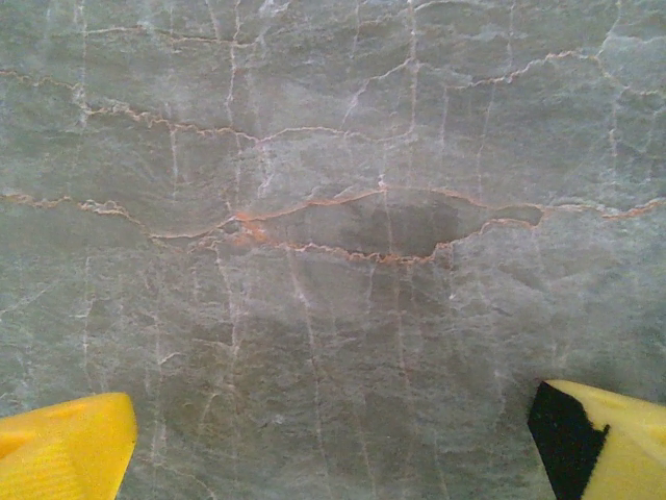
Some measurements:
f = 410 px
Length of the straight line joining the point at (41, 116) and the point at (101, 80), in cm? It comes to 2.1 cm.
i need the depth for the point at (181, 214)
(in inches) 4.3 in or so.
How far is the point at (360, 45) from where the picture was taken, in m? The point at (360, 45) sits about 0.100 m away.
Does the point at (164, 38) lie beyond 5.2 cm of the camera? Yes
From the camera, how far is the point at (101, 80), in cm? 11.2 cm from the camera.
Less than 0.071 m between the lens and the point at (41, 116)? No
